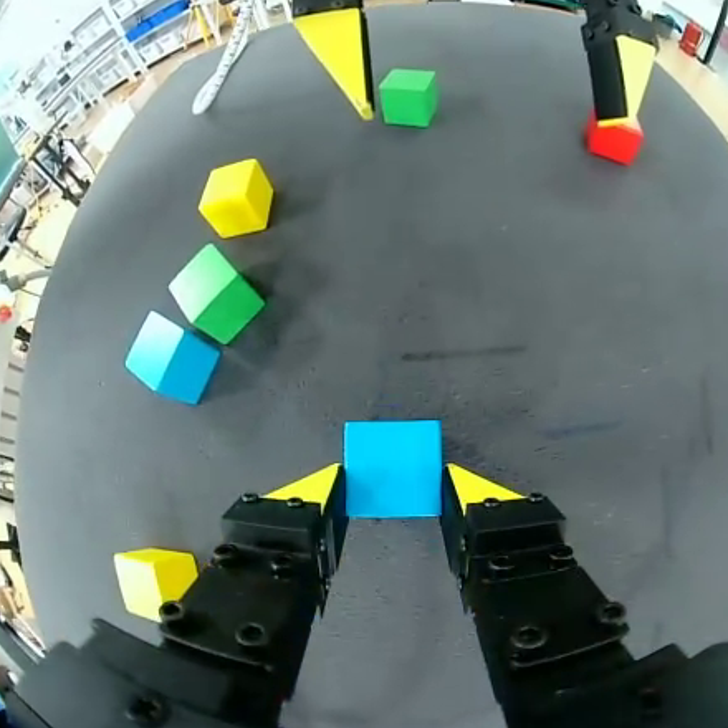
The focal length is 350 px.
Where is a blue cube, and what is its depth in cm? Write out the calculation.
Position in the image: (392, 469)
Endpoints: (344, 469), (440, 469)
Apparent size = 440 - 344 = 96 px
Actual size ≈ 2.9 cm
Distance = focal length * actual size / apparent size = 350 * 2.9 / 96 = 10.6 cm
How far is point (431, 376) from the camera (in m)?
0.143
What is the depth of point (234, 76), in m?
0.264
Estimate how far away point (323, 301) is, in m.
0.159
